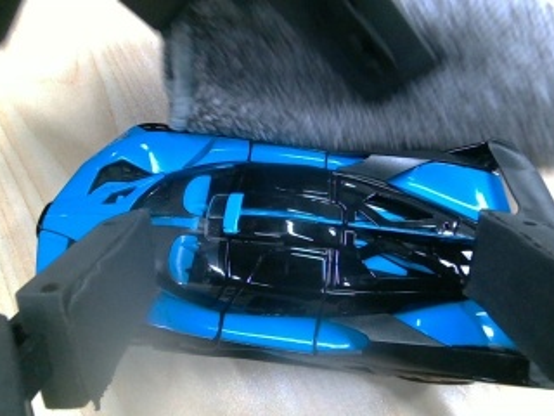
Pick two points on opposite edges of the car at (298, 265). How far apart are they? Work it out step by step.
True span ≈ 6.1 cm
Edge pixels: (294, 361), (305, 150)
Span in pixels = √((305 - 294)² + (361 - 150)²) = 211 px
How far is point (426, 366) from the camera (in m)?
0.088
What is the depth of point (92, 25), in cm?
18.1
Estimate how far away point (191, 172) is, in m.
0.114
